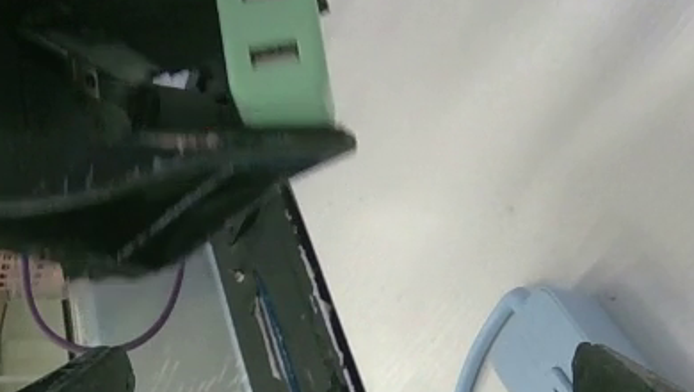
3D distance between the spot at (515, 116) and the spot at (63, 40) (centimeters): 20
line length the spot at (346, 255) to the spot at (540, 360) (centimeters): 20
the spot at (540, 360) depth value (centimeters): 29
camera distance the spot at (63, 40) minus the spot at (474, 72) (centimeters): -15
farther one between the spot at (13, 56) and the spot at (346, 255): spot at (346, 255)
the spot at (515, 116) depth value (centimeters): 35
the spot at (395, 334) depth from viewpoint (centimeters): 42
